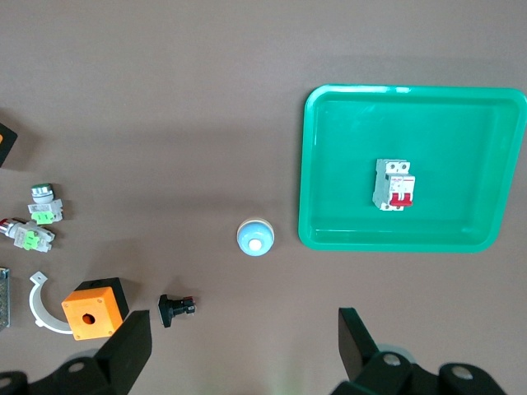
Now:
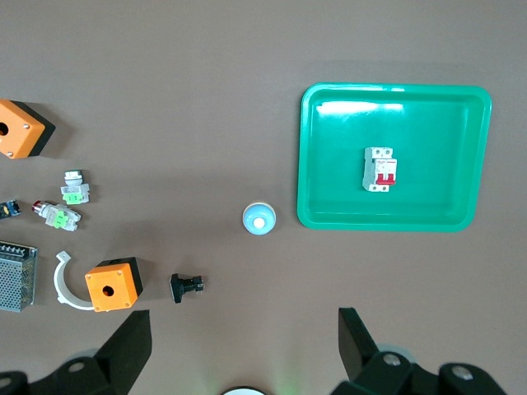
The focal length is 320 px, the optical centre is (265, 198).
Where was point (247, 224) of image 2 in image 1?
[242, 244]
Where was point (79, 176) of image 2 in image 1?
[49, 192]
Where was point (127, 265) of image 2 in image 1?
[109, 289]
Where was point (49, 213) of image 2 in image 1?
[17, 234]
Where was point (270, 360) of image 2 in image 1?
[268, 381]
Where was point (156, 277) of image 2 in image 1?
[144, 298]
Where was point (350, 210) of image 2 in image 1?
[358, 227]
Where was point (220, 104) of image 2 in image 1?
[208, 108]
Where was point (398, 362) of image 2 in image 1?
on the gripper
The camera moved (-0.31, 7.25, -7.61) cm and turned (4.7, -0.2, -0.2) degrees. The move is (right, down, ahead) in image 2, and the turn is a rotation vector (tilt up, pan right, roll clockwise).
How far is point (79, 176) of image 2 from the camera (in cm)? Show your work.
Match in image 1: (49, 192)
Lens distortion: small
With the camera's turn undone = (49, 192) rotated by (-4.7, 0.2, 0.2) degrees = (50, 218)
Disparity in y = 218 - 176 = 42 px
Pixels from centre = 218 - 198 = 20 px
Depth = (focal length × move down - pixels from centre × move ahead) / disparity = (320 × 7.25 - 20 × (-7.61)) / 42 = (2320 - (-152.2)) / 42 = 2472.2 / 42 = 58.9 cm
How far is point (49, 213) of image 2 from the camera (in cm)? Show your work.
Match in image 1: (17, 234)
Lens distortion: small
With the camera's turn undone = (17, 234) rotated by (-4.7, 0.2, 0.2) degrees = (16, 260)
Disparity in y = 260 - 213 = 47 px
Pixels from centre = 260 - 198 = 62 px
Depth = (focal length × move down - pixels from centre × move ahead) / disparity = (320 × 7.25 - 62 × (-7.61)) / 47 = (2320 - (-471.82)) / 47 = 2791.82 / 47 = 59.4 cm
